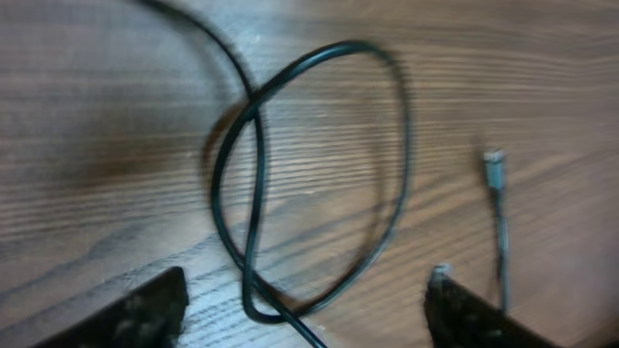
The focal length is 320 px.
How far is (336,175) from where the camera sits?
0.571 ft

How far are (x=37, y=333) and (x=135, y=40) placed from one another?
0.131 m

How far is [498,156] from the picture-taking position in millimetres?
201

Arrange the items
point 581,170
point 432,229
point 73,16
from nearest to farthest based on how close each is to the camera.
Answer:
point 73,16, point 432,229, point 581,170

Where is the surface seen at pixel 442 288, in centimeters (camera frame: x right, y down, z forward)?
(3.5, 3.1, 8.4)

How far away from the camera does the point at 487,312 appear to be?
6.7 cm

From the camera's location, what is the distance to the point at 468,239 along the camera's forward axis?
221 mm

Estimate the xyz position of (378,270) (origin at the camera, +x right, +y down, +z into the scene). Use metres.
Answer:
(0.042, 0.060, 0.195)

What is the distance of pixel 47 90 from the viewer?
0.400 ft

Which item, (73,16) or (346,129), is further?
(346,129)

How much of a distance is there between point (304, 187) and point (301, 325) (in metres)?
0.075

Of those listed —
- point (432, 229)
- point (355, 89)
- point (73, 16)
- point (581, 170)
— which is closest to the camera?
point (73, 16)

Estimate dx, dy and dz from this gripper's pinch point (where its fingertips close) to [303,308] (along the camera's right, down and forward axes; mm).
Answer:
(-3, 43, 84)

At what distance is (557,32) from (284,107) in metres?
0.211

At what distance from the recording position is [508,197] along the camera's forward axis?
229 mm

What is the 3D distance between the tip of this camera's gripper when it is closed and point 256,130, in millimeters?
80

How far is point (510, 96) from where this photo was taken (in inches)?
8.44

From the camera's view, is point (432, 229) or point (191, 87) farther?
point (432, 229)

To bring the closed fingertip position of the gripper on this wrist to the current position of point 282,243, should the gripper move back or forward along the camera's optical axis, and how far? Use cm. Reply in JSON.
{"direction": "forward", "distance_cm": 7.3}

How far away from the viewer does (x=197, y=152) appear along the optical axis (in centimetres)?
14.6

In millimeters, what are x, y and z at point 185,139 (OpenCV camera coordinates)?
(-57, -16, 143)

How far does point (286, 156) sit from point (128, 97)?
0.075m

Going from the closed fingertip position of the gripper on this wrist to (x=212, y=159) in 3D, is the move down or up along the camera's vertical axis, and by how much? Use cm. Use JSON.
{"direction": "up", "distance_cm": 4.1}

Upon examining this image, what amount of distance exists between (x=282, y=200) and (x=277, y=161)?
0.068ft

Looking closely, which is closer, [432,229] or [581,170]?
[432,229]

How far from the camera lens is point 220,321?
0.531ft

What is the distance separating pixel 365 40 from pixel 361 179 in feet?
0.249
